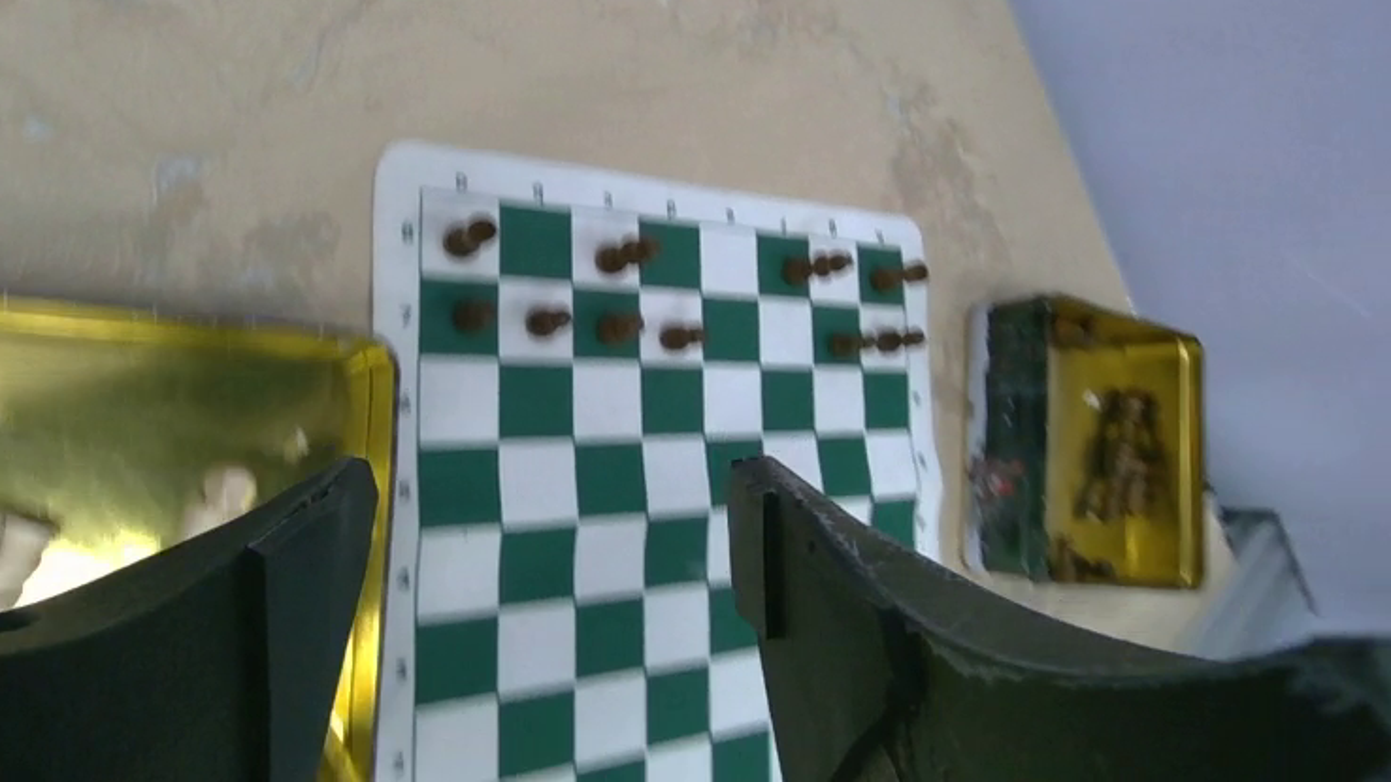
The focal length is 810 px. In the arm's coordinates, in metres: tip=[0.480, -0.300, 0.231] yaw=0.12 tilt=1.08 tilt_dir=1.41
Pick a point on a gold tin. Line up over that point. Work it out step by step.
Gold tin: at (66, 404)
Spot straight below the gripper: (348, 478)
Error right in the image ≈ -0.101 m
Error up in the image ≈ 0.025 m
Image right, in the arm's axes = (cos(yaw), sin(yaw)) = (cos(0.12), sin(0.12)) = (0.993, 0.120)
Image up, in the arm's axes = (-sin(yaw), cos(yaw)) = (-0.120, 0.993)
Move = error right × image right + error up × image up = -0.101 × (0.993, 0.120) + 0.025 × (-0.120, 0.993) = (-0.103, 0.013) m
New position = tip + move = (0.480, -0.300) + (-0.103, 0.013) = (0.377, -0.287) m
Distance to move = √((-0.103)² + 0.013²) = 0.104 m
Lined up to begin with (within 0.02 m)? 0.104 ≥ 0.02, so no
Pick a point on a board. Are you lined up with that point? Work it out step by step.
Board: at (572, 669)
Spot straight below the gripper: (348, 478)
Error right in the image ≈ 0.104 m
Error up in the image ≈ -0.085 m
Image right, in the arm's axes = (cos(yaw), sin(yaw)) = (cos(0.12), sin(0.12)) = (0.993, 0.120)
Image up, in the arm's axes = (-sin(yaw), cos(yaw)) = (-0.120, 0.993)
Move = error right × image right + error up × image up = 0.104 × (0.993, 0.120) + (-0.085) × (-0.120, 0.993) = (0.113, -0.072) m
New position = tip + move = (0.480, -0.300) + (0.113, -0.072) = (0.593, -0.372) m
Distance to move = √(0.113² + (-0.072)²) = 0.134 m
Lined up (within 0.02 m)? 0.134 ≥ 0.02, so no
